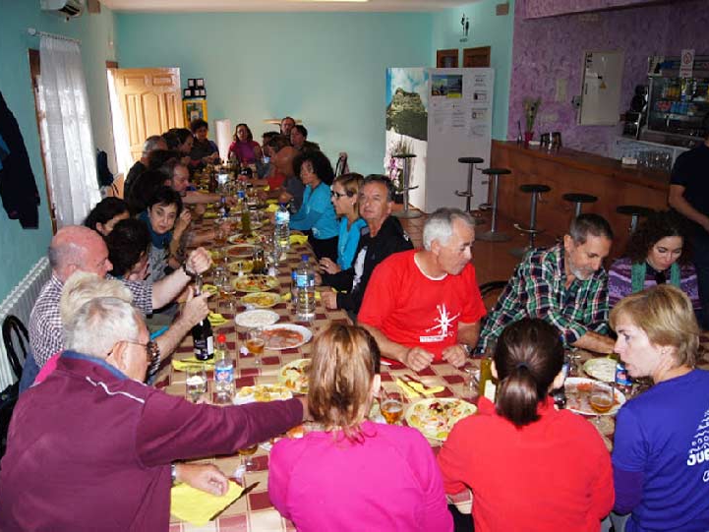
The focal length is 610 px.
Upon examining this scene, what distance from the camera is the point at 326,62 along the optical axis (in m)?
11.1

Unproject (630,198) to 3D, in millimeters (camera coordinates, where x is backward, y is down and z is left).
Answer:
(-6472, -715, -2912)

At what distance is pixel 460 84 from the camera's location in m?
8.93

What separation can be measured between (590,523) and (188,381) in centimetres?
150

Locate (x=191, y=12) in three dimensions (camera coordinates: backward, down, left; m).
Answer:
(-10.34, -4.34, 2.79)

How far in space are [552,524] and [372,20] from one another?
426 inches

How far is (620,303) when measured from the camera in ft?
6.65

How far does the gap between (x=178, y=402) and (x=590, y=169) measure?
638 cm

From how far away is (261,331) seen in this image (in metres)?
2.94

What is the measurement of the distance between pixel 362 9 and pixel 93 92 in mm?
5073

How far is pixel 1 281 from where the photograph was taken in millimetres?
3824

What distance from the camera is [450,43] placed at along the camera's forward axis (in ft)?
34.9

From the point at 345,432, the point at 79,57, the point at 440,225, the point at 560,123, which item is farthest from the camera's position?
the point at 560,123

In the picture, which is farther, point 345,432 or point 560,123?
point 560,123

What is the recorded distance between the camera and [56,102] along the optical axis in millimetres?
5307

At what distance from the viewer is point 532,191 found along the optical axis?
7255 mm

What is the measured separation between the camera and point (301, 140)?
26.9ft

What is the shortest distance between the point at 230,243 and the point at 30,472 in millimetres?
3272

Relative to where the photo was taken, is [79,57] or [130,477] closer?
[130,477]

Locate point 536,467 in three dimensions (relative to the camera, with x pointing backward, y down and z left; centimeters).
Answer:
(-161, 53, -48)

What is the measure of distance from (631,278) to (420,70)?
6.93 m

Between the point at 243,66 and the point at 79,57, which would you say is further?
the point at 243,66

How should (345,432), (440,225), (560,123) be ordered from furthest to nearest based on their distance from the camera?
(560,123) → (440,225) → (345,432)
